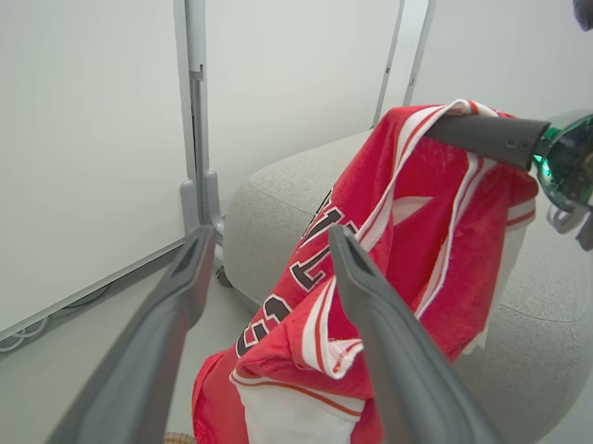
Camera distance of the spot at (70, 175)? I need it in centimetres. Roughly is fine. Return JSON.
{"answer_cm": 51}
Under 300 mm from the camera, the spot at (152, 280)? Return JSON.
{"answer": false}
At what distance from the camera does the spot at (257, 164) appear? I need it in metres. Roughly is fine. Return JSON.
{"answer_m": 0.93}
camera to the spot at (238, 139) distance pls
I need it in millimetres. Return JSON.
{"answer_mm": 823}
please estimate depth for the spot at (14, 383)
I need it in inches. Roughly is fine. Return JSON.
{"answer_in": 20}
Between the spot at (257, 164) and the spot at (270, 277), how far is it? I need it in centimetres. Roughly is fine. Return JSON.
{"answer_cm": 50}
